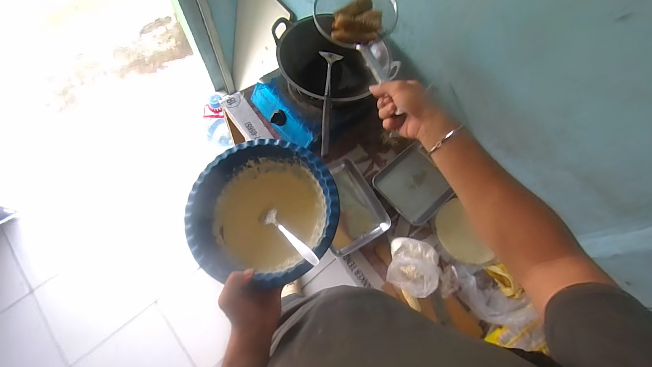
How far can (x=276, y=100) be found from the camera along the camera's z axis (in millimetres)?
898

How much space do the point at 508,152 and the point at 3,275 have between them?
7.500 feet

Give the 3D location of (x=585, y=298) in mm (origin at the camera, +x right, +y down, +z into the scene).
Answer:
(239, 106, 258)

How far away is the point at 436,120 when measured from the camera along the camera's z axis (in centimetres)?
39.3

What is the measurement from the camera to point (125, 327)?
4.332 feet

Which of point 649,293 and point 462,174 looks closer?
point 462,174

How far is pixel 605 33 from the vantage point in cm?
51.4

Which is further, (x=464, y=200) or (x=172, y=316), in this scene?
(x=172, y=316)

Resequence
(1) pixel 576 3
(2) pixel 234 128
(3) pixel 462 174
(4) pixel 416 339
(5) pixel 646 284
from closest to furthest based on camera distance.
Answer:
(4) pixel 416 339 < (3) pixel 462 174 < (1) pixel 576 3 < (5) pixel 646 284 < (2) pixel 234 128

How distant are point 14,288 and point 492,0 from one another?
2309 mm

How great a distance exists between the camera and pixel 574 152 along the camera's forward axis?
673 mm

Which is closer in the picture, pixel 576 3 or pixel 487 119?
pixel 576 3

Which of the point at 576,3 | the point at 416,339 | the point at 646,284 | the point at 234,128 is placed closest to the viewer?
the point at 416,339

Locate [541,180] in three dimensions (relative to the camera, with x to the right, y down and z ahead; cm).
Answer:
(58.6, -0.8, 76.4)

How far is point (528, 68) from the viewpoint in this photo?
64.4cm

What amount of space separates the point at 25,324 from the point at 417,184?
199.9cm

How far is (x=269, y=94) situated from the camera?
2.962 ft

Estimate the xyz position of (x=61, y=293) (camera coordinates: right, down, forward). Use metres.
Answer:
(-1.297, 0.540, 1.376)

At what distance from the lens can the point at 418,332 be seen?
0.293 meters

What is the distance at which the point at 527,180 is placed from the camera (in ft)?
2.580

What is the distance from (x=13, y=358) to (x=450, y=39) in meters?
2.296

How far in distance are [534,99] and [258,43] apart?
1262 millimetres

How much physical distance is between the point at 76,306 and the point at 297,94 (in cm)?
157.6
